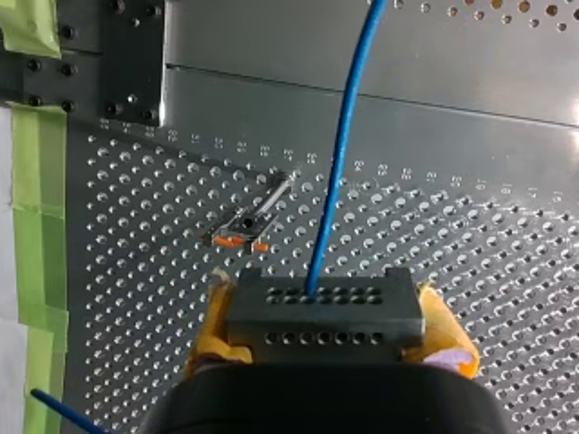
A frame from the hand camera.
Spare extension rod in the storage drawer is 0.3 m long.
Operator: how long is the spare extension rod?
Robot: 0.3 m
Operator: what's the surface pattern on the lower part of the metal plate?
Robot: rows of small round holes
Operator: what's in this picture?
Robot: A wrist or gripper camera view of a metal panel full of holes, with a blue cable running to a dark block at the bottom, a small metal piece with orange parts on the panel, and green tape on the left.
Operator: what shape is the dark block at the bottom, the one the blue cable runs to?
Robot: It's a wide rectangular block with rows of holes in it.
Operator: How distant is point (232,80) from the small metal fitting near (245,223)?
Robot: Around 15.2 centimetres.
